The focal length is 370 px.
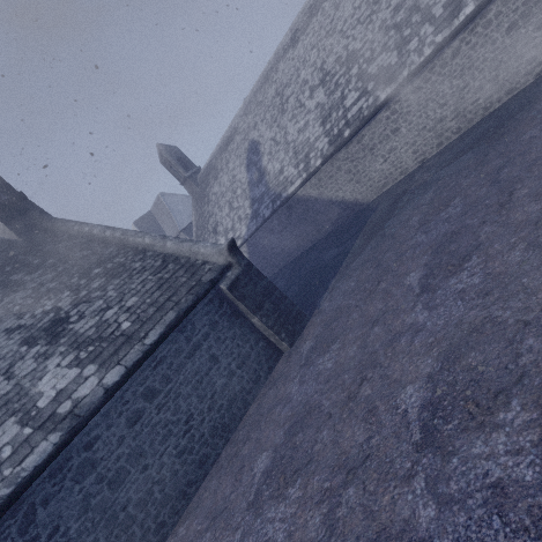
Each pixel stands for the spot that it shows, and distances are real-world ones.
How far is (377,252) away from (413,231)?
4.39 ft

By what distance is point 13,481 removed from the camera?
6.66 meters

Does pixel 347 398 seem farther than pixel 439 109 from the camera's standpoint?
No

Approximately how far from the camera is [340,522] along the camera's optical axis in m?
4.18

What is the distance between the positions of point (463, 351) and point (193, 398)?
6.27 meters

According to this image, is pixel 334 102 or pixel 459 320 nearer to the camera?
pixel 459 320

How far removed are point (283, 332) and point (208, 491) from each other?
425 cm

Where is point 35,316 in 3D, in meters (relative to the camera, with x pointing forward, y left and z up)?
(10.17, 6.11, -1.20)

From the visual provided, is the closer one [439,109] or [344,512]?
[344,512]

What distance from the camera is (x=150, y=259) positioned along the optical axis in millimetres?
11309

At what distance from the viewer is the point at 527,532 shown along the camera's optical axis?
263cm

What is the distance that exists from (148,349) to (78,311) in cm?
278

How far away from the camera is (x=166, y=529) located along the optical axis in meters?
7.48

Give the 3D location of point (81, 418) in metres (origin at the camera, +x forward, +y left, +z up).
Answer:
(7.39, 3.64, -2.88)

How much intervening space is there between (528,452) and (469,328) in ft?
6.85

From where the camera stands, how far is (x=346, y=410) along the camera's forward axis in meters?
5.82

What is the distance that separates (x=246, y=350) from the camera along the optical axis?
32.5ft

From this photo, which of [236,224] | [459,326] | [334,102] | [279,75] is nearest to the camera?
[459,326]

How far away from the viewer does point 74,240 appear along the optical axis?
42.4 ft

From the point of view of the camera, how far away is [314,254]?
18.0m

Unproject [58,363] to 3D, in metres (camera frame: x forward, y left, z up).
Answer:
(8.69, 4.75, -2.10)

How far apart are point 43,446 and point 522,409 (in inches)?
308

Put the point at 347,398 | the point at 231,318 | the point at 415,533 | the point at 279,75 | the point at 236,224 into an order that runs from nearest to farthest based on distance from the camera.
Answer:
1. the point at 415,533
2. the point at 347,398
3. the point at 231,318
4. the point at 279,75
5. the point at 236,224
